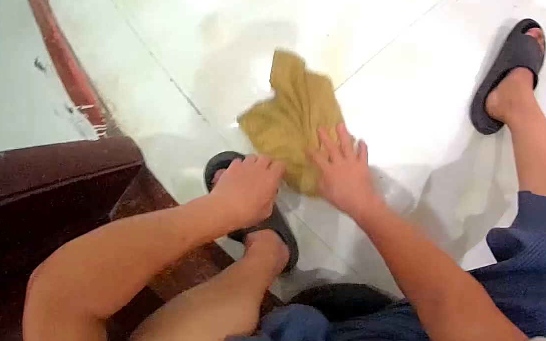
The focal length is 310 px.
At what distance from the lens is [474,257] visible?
0.540 m

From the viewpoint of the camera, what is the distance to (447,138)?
0.525 meters

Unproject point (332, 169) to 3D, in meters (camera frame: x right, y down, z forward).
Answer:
(0.100, -0.001, 0.511)

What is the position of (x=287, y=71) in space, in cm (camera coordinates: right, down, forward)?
(2.1, -18.1, 54.1)

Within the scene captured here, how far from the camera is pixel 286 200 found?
0.585 metres

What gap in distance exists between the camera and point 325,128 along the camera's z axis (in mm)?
542

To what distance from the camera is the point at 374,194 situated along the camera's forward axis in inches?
18.04

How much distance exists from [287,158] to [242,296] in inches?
10.44

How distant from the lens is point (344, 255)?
586 millimetres

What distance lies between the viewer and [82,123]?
523mm

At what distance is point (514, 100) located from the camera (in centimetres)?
40.6

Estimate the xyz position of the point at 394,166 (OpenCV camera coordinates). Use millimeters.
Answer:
(237, -6, 564)

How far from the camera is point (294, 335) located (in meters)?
0.338
